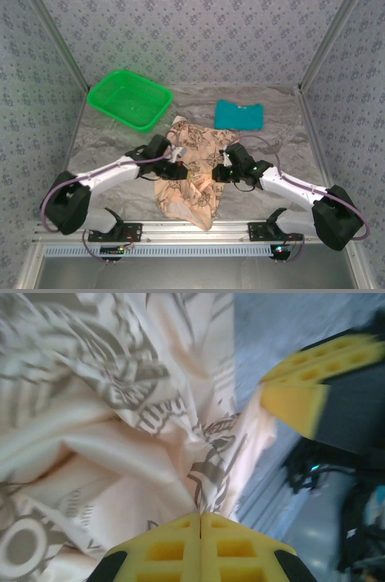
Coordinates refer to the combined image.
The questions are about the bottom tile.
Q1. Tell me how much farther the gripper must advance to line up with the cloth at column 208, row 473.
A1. Around 26 millimetres to go.

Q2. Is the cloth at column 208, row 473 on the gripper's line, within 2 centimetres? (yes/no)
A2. yes

